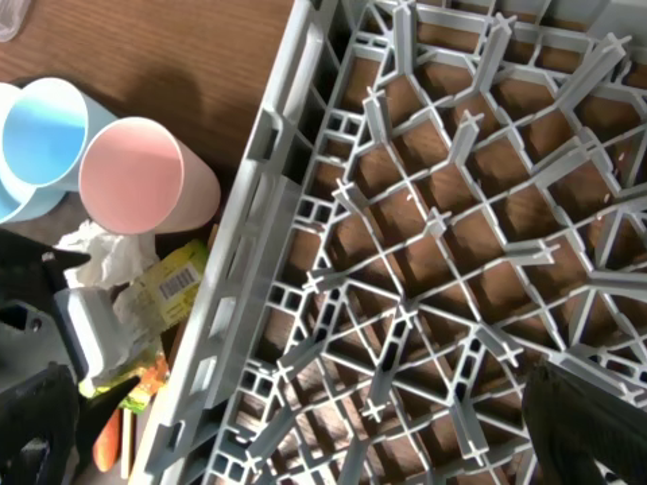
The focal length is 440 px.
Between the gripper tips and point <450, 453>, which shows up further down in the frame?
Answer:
Point <450, 453>
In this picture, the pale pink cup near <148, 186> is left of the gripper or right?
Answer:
left
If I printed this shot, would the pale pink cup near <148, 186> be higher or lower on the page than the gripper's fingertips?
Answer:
Higher
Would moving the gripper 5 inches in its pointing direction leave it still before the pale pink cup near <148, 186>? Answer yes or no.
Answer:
Yes
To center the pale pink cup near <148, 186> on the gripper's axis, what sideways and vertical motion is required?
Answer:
4.4 inches to the left; 1.0 inches down
